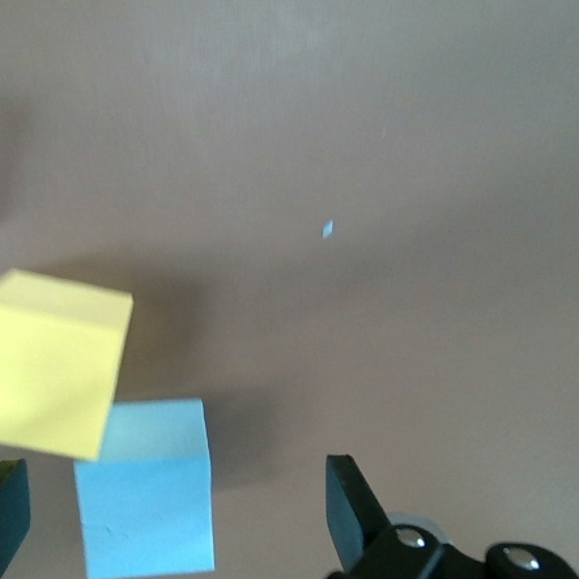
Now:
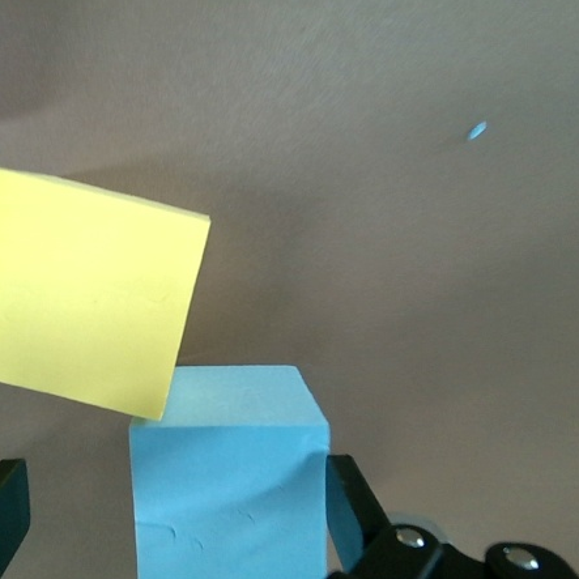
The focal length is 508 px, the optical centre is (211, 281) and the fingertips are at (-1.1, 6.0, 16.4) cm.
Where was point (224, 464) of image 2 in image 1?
[140, 483]
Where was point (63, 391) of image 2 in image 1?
[26, 442]
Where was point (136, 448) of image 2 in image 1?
[80, 478]
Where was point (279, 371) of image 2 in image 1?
[187, 406]
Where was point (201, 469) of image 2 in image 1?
[126, 489]
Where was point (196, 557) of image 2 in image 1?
[126, 546]
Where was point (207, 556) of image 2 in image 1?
[133, 545]
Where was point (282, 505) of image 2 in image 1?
[183, 510]
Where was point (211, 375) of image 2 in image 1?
[137, 412]
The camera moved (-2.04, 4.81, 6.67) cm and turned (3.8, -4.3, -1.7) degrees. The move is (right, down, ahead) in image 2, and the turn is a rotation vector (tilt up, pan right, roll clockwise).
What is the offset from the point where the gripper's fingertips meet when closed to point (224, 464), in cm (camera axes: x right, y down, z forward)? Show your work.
Match in image 1: (140, 483)
Lens distortion: small
Without the rotation = (140, 483) rotated by (-3.8, 4.3, 1.7) degrees = (170, 520)
Parallax in y = 520 - 464 = 56 px
Pixels from centre = 520 - 281 = 239 px
Depth = (focal length * move down - pixels from centre * move ahead) / parallax = (508 * 4.81 - 239 * 6.67) / 56 = (2443.48 - 1594.13) / 56 = 849.35 / 56 = 15.2 cm
Right of the camera = (x - centre x) * depth / focal length = (224 - 211) * 15.2 / 508 = 0.4 cm
Down from the camera = (y - centre y) * depth / focal length = (464 - 281) * 15.2 / 508 = 5.5 cm
Offset = (right, down, depth) - fingertips = (0.4, 5.5, 15.2) - (-1.1, 6.0, 16.4) = (1.5, -0.5, -1.2) cm
If I closed now, would that point be between the fingertips? yes
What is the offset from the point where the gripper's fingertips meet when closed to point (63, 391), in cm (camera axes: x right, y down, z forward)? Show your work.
Match in image 1: (26, 442)
Lens distortion: small
Without the rotation = (26, 442) rotated by (-3.8, 4.3, 1.7) degrees = (59, 470)
Parallax in y = 470 - 391 = 79 px
Pixels from centre = 470 - 281 = 189 px
Depth = (focal length * move down - pixels from centre * move ahead) / parallax = (508 * 4.81 - 189 * 6.67) / 79 = (2443.48 - 1260.63) / 79 = 1182.85 / 79 = 15.0 cm
Right of the camera = (x - centre x) * depth / focal length = (63 - 211) * 15.0 / 508 = -4.4 cm
Down from the camera = (y - centre y) * depth / focal length = (391 - 281) * 15.0 / 508 = 3.2 cm
Offset = (right, down, depth) - fingertips = (-4.4, 3.2, 15.0) - (-1.1, 6.0, 16.4) = (-3.3, -2.8, -1.4) cm
If I closed now, would that point be between the fingertips? no
